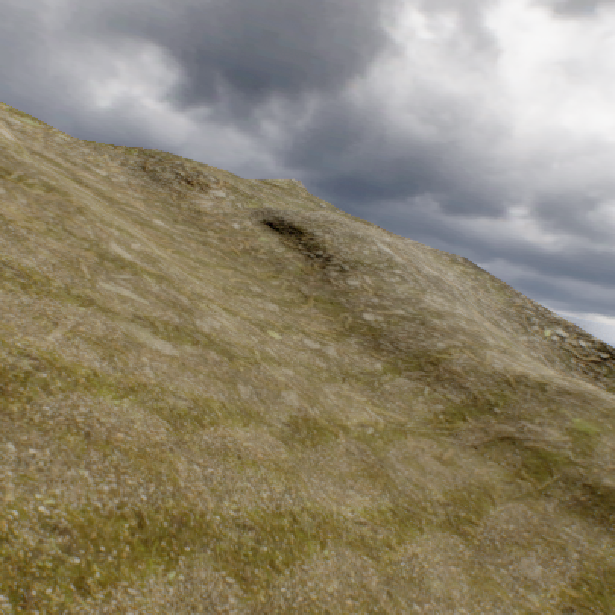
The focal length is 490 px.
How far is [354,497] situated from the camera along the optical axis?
11.1m

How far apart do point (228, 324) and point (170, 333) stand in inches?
130

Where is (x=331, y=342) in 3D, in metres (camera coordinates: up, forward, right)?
(-1.41, 20.19, 0.97)

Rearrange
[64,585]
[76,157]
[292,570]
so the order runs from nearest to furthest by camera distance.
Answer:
[64,585], [292,570], [76,157]

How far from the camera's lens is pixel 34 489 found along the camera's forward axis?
639 centimetres

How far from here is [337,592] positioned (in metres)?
8.14

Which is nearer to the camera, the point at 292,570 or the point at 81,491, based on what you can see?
the point at 81,491

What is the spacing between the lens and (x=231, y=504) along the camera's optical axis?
8.47 m

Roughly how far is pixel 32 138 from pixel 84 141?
10406mm

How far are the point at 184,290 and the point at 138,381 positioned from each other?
6.50 meters

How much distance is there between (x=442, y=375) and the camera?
19.3 metres

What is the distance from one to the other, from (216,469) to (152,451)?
1320 millimetres

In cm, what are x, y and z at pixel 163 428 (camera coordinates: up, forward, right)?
(-224, 905, -269)

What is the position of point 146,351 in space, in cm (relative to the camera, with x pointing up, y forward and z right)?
(-100, 1114, -373)

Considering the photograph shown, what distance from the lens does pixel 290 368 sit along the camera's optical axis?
1567 centimetres

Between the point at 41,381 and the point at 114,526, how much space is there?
2725 millimetres

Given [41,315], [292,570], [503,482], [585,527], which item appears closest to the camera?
[292,570]

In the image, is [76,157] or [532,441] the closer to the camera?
[532,441]

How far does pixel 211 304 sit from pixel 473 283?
32.2 metres

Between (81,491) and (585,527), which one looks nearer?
(81,491)

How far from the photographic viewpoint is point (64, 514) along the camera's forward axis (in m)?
6.40

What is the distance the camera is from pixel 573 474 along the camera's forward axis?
1475 centimetres

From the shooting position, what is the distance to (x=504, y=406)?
58.6 ft
